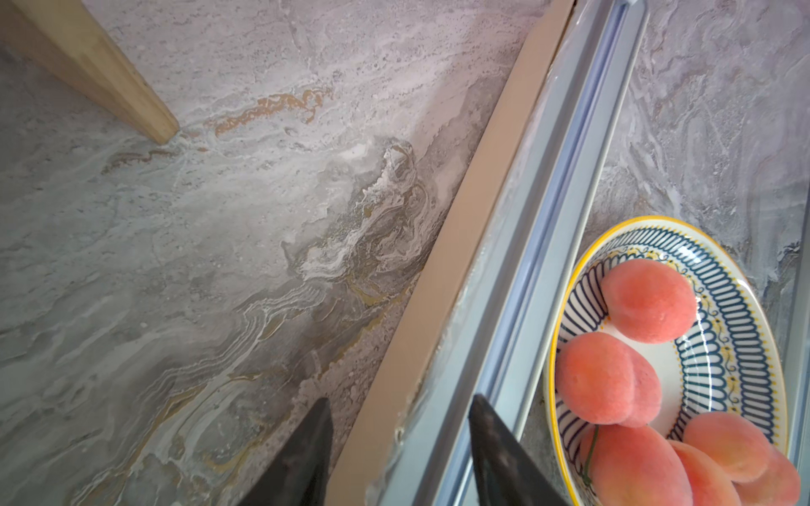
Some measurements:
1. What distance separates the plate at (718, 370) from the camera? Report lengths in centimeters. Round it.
22 centimeters
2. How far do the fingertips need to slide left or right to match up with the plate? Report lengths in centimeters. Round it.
25 centimeters right
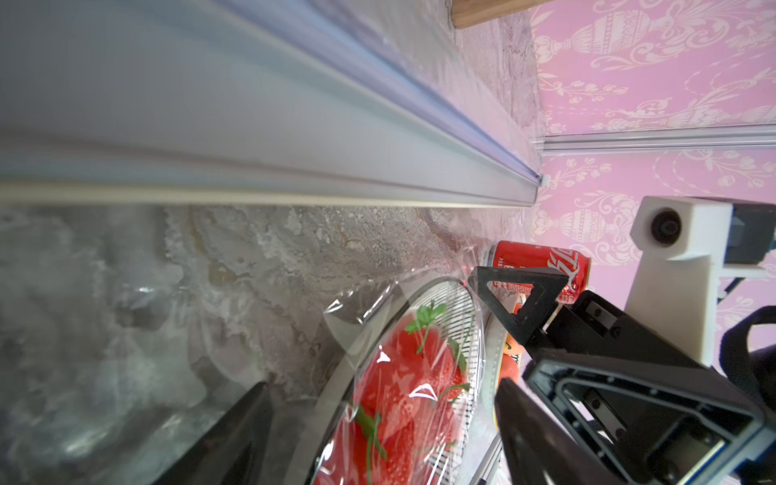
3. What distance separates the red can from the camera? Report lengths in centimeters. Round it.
37 centimeters
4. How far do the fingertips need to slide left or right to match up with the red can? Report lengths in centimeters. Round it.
17 centimeters right
